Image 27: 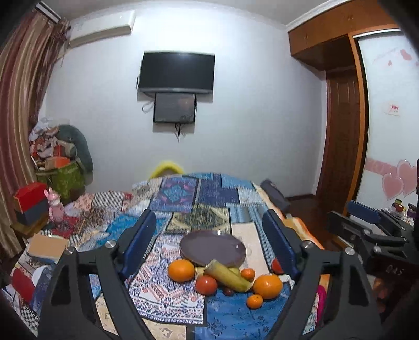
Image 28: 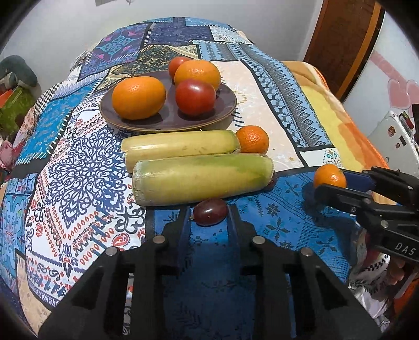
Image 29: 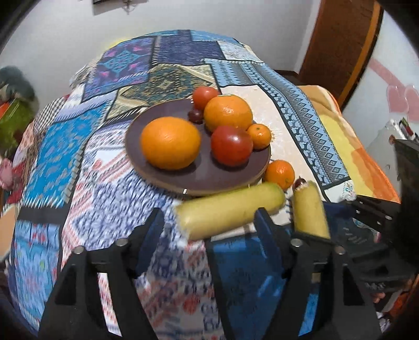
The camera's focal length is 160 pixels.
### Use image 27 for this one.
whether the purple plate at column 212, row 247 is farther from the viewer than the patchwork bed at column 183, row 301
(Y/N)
Y

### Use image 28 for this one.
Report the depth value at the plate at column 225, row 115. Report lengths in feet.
~0.6 feet

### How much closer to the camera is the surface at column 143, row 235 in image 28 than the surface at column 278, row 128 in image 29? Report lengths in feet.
0.5 feet

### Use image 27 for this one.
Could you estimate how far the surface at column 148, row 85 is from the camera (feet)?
~4.2 feet

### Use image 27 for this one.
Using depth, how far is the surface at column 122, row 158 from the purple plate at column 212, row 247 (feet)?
~4.6 feet

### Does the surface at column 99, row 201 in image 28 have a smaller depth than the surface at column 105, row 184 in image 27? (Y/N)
Y

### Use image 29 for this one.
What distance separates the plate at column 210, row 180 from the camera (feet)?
~0.6 feet

